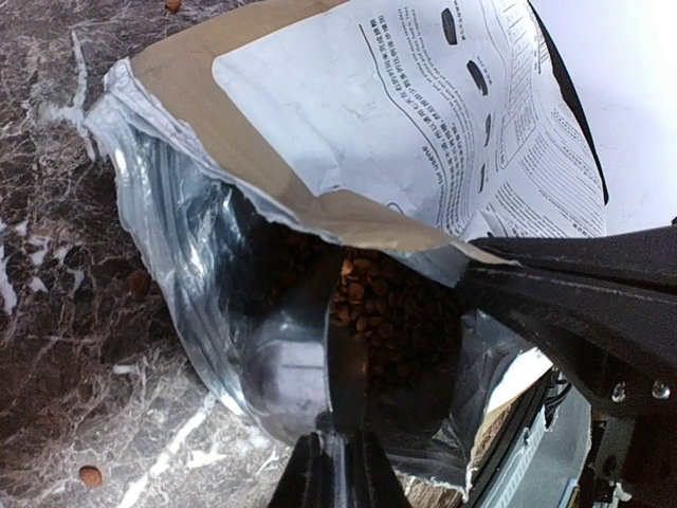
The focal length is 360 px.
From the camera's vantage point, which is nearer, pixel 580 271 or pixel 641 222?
pixel 580 271

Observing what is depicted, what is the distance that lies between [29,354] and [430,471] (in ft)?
0.558

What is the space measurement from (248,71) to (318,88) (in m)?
0.026

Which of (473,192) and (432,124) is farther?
(473,192)

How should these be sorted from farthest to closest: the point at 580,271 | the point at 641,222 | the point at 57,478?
the point at 641,222
the point at 57,478
the point at 580,271

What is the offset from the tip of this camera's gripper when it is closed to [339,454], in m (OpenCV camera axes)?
(0.000, -0.007, -0.015)

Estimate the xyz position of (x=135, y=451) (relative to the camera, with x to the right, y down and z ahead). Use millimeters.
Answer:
(-82, 83, 123)

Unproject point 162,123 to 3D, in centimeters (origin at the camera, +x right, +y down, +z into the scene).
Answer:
(-3.9, -3.0, 7.4)

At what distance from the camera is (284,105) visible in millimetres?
109

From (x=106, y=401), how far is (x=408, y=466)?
0.130 meters

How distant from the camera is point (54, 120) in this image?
11.6 centimetres

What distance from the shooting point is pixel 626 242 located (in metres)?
0.067

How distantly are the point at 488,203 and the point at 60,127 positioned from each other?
0.201 metres

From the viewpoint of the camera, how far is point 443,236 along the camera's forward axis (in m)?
0.084

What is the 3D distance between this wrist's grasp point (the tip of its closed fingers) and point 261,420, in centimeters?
2.7

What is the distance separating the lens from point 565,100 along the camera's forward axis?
25.6 centimetres

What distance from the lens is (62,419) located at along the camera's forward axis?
0.106m

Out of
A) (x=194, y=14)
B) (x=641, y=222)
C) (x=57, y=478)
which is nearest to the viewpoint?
(x=57, y=478)

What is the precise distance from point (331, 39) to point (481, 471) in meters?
0.378

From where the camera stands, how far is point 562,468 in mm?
507

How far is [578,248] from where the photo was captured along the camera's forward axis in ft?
0.243

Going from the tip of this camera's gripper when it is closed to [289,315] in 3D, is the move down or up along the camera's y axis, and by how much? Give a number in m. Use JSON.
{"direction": "up", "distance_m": 0.036}

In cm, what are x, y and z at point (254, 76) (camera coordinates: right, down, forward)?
(-2.3, -5.6, 10.2)

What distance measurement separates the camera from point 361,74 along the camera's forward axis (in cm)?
12.1

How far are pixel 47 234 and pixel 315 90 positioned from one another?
117 millimetres

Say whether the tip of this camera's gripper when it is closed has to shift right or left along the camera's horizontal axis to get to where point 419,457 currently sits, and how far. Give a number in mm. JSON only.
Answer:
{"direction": "right", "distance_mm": 37}

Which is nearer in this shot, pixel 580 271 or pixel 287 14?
pixel 580 271
